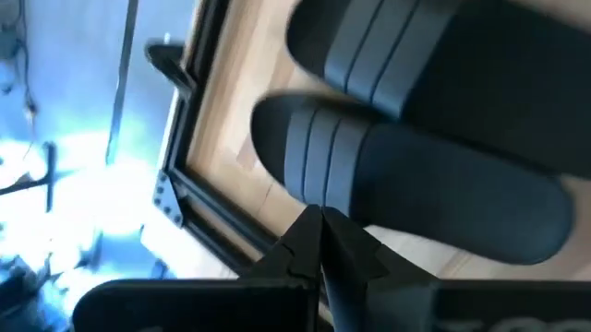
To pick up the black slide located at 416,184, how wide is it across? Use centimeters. About 7.5 cm.
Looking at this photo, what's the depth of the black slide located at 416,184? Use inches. Approximately 8.7 in.
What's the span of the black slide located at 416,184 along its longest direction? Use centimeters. around 26.6 cm
